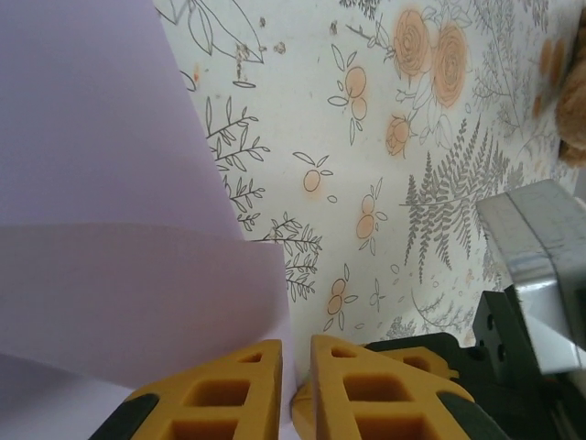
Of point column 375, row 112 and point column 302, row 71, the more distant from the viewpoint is point column 375, row 112.
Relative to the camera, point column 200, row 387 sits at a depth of 70 mm.
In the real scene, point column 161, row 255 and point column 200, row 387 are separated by 36 mm, point to point.
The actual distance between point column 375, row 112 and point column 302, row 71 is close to 45 mm.
